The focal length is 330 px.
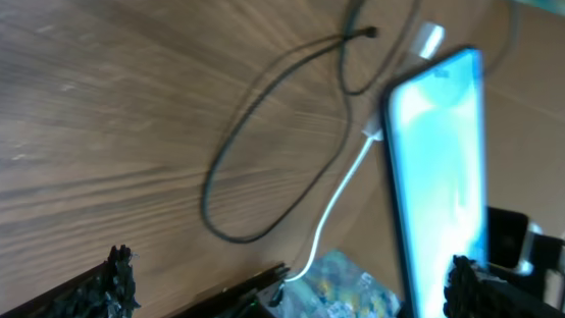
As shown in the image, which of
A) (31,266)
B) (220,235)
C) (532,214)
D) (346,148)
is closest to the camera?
(31,266)

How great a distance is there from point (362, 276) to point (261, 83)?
83.9 cm

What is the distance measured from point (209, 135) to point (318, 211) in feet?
1.291

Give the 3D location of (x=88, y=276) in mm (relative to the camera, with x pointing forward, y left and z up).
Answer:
(80, 46, -28)

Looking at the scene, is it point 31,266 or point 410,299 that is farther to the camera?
point 31,266

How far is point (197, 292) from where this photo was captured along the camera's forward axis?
0.407m

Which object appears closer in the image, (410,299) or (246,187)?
(410,299)

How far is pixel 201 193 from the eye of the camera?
0.996 feet

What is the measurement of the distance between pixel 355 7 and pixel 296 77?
0.098 m

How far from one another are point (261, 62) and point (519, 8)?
85.1cm

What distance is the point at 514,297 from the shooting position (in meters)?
0.069

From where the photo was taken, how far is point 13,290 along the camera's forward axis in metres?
0.208

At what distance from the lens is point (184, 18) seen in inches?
7.73

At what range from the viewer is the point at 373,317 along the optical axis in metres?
0.951

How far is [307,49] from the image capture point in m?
0.309

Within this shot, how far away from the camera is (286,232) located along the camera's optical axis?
1.778 ft

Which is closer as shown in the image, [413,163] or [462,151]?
[413,163]

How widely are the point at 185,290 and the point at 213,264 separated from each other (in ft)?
0.138

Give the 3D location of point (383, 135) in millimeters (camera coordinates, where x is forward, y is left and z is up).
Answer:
(120, -37, 9)

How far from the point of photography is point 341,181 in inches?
24.85

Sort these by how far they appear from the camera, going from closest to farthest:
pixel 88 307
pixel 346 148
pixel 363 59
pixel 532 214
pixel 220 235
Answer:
pixel 88 307 → pixel 220 235 → pixel 363 59 → pixel 346 148 → pixel 532 214

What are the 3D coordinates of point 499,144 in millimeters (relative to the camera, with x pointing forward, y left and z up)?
(802, -542, 37)

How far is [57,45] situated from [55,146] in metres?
0.054
